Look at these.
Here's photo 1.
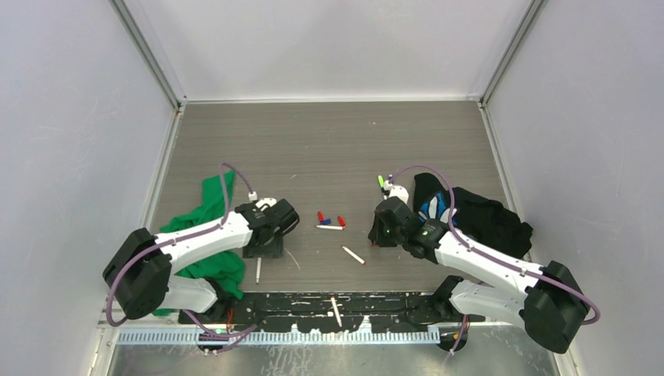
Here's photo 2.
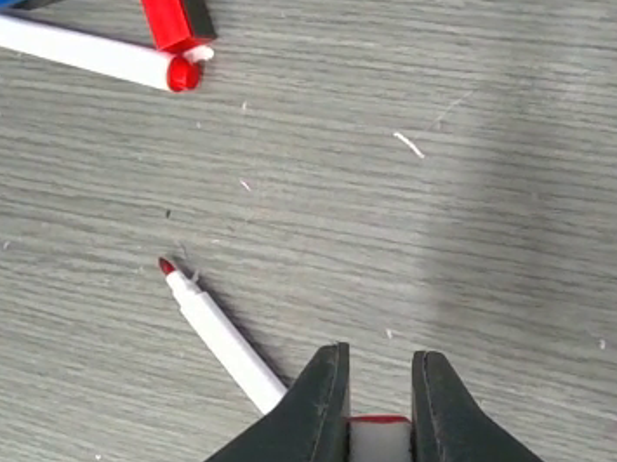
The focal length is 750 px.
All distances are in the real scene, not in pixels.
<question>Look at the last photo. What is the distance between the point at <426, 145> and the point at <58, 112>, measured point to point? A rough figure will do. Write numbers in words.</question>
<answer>Four inches</answer>
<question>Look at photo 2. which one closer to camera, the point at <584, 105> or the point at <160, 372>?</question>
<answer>The point at <584, 105></answer>
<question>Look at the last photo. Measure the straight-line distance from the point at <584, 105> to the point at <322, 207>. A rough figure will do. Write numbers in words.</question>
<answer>Three inches</answer>
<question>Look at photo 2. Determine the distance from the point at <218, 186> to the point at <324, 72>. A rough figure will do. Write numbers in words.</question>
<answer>Two inches</answer>
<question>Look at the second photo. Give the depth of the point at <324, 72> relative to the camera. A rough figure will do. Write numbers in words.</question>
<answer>Eight inches</answer>
